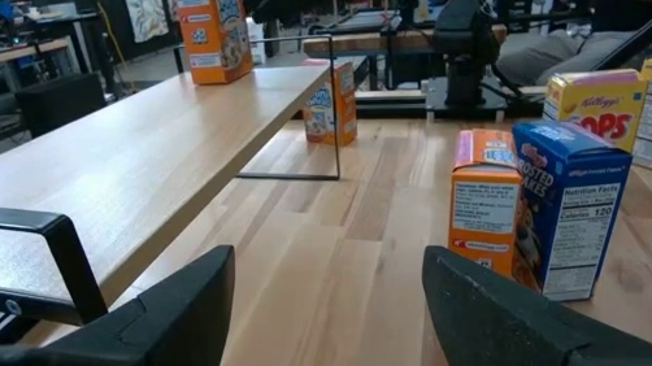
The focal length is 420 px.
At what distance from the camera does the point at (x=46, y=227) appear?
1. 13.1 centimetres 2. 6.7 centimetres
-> 1. 13.1 centimetres
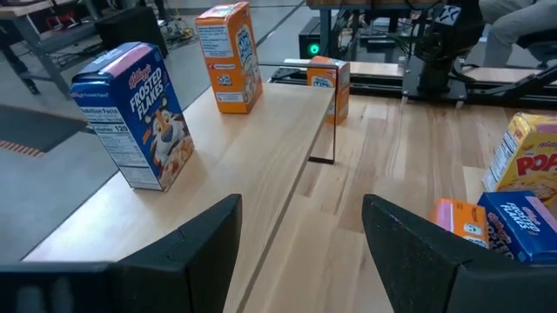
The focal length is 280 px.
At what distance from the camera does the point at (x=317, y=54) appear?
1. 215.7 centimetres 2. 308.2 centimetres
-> 1. 215.7 centimetres
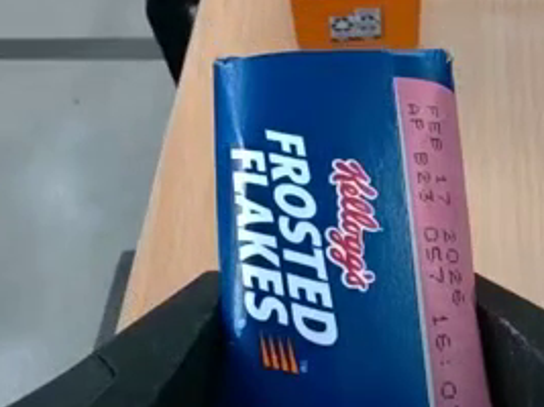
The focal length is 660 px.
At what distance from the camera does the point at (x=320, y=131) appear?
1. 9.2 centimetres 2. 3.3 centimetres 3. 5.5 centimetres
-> 1. 9.2 centimetres
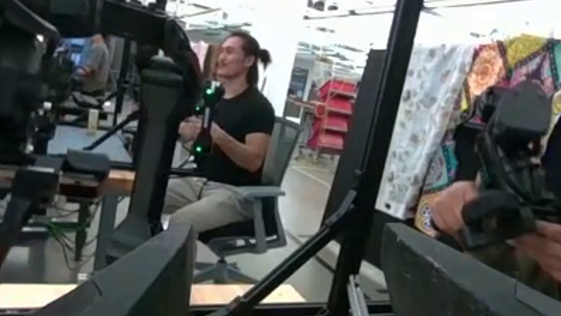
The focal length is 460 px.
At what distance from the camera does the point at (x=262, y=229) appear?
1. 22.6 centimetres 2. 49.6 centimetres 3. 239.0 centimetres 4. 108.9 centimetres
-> 3. 239.0 centimetres
